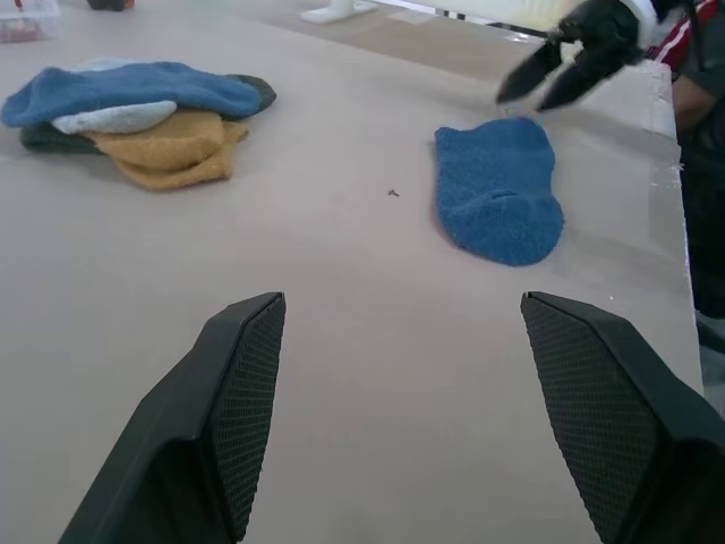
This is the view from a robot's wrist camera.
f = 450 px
Find the depth of the surface at 222,512. In centimeters, please. Round it. Digits only.
Answer: 6
If I'm looking through this camera, how far away is the surface at 278,104? In centimeters, please. Round it. Digits only.
Answer: 36
Next, the distance between the surface at 222,512 and the surface at 570,349. In centimeters, please. Round it. Digits only.
Answer: 6
Determine whether the surface at 246,451 or the surface at 372,214 is closer to the camera.
Answer: surface at 246,451
